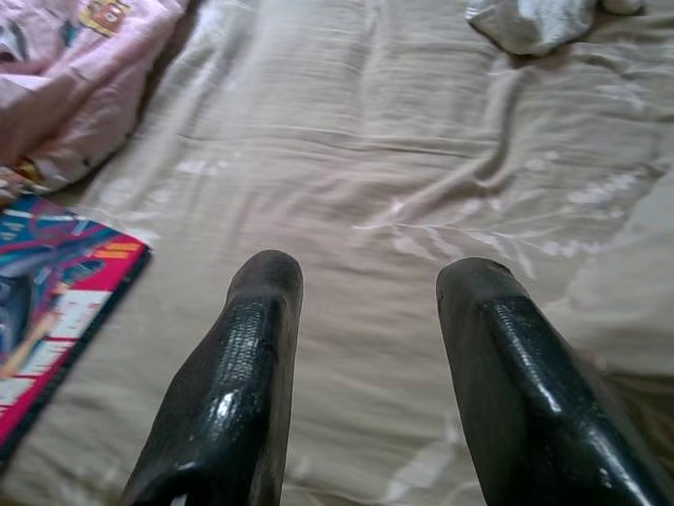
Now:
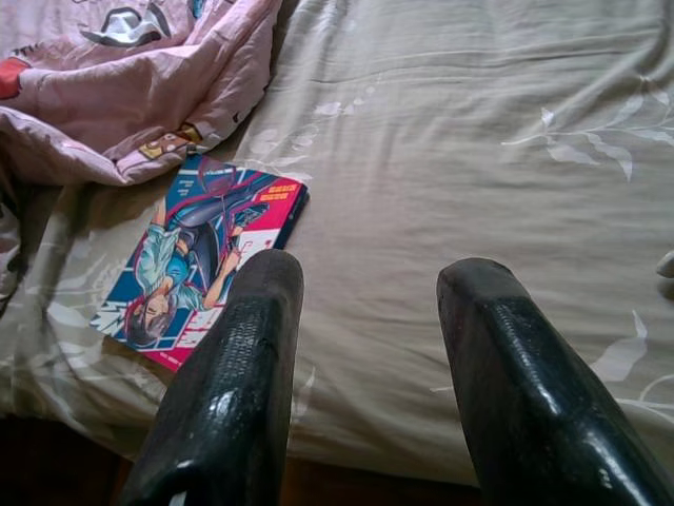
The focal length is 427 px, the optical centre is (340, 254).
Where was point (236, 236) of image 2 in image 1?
[59, 295]
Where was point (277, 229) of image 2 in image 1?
[108, 291]
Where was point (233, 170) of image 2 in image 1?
[72, 218]
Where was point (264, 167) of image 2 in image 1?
[110, 219]
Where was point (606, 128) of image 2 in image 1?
[445, 225]
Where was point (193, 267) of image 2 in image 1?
[0, 326]
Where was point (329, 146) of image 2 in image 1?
[183, 205]
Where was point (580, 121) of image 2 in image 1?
[425, 216]
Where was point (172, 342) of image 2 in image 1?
out of view
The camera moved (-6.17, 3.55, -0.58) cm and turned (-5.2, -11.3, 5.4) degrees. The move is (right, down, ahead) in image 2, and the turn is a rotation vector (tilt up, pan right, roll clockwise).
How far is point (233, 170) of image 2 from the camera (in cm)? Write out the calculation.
In image 1: (72, 218)
Lens distortion: small
Without the rotation = (72, 218) rotated by (5.2, 11.3, -5.4) degrees = (172, 203)
Disparity in x = 172 - 233 = -61 px
Pixels from centre = 172 - 340 = -168 px
Depth = (focal length * move right - pixels from centre * move ahead) / disparity = (427 * (-6.17) - (-168) * (-0.58)) / (-61) = (-2634.59 - 97.44) / (-61) = -2732.03 / (-61) = 44.8 cm
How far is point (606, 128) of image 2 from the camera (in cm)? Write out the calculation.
In image 1: (445, 225)
Lens distortion: small
Without the rotation = (445, 225) rotated by (5.2, 11.3, -5.4) degrees = (536, 167)
Disparity in x = 536 - 606 = -70 px
Pixels from centre = 536 - 340 = 196 px
Depth = (focal length * move right - pixels from centre * move ahead) / disparity = (427 * (-6.17) - 196 * (-0.58)) / (-70) = (-2634.59 - (-113.68)) / (-70) = -2520.91 / (-70) = 36.0 cm
